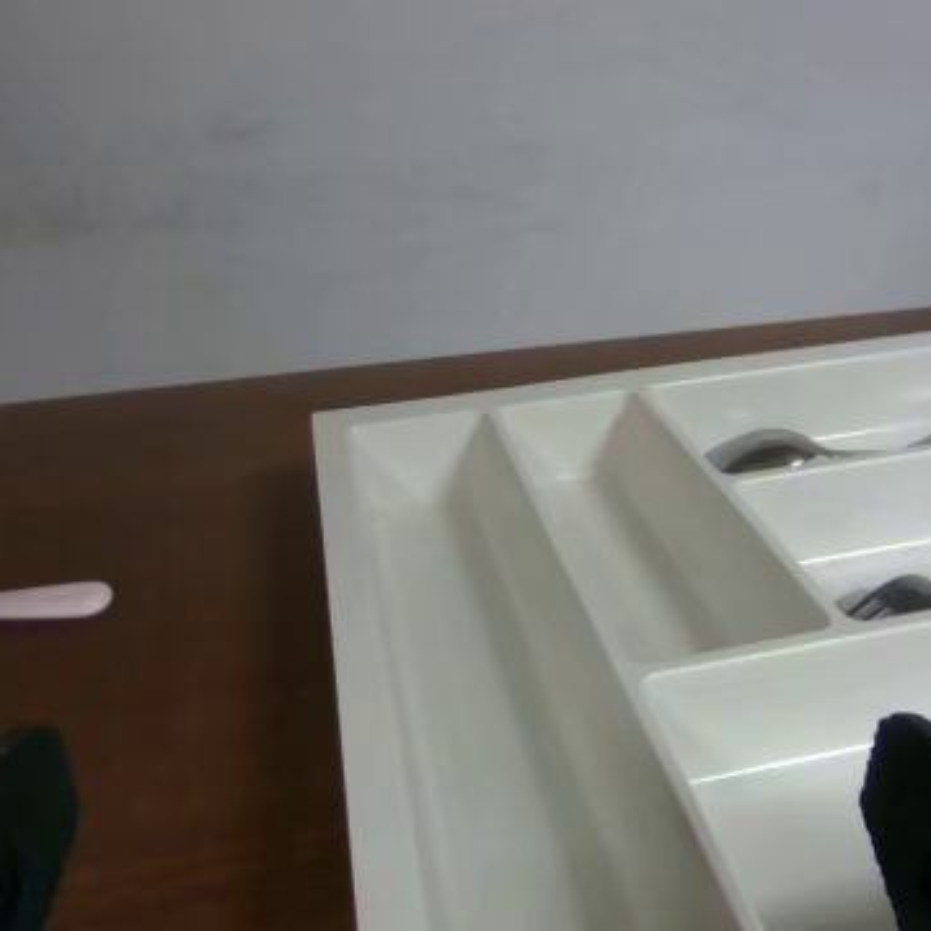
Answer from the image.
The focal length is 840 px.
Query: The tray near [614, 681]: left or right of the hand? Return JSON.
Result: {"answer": "right"}
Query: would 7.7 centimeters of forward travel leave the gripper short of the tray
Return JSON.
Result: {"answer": true}
